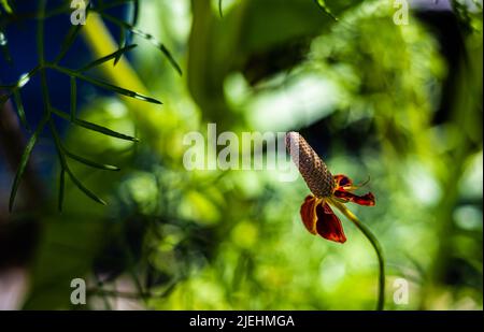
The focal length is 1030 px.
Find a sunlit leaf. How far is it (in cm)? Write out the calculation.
Position in the image: (107, 85)
Opposite edges: (52, 66), (161, 103)
Size in pixels = √((161 - 52)² + (103 - 66)²) = 115 px
Physical size ≈ 4.2 cm
Distance from the camera = focal length × physical size / size in pixels = 1030 × 4.2 / 115 = 37.6 cm
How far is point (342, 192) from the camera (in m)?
0.392
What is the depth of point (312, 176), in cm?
37.7
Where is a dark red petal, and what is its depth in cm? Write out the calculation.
Position in the image: (329, 224)
Opposite edges: (318, 205), (339, 242)
Size in pixels = √((339 - 318)² + (242 - 205)²) = 43 px
Physical size ≈ 1.6 cm
Distance from the camera = focal length × physical size / size in pixels = 1030 × 1.6 / 43 = 38.3 cm
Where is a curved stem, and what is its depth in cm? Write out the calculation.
Position in the image: (374, 246)
Opposite edges: (335, 200), (384, 304)
Size in pixels = √((384 - 335)² + (304 - 200)²) = 115 px
Physical size ≈ 4.2 cm
Distance from the camera = focal length × physical size / size in pixels = 1030 × 4.2 / 115 = 37.6 cm
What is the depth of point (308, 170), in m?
0.376
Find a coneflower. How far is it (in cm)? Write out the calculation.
Position in the image: (327, 198)
Opposite edges: (288, 133), (383, 303)
Size in pixels = √((383 - 288)² + (303 - 133)²) = 195 px
Physical size ≈ 7.2 cm
Distance from the camera = focal length × physical size / size in pixels = 1030 × 7.2 / 195 = 38.0 cm
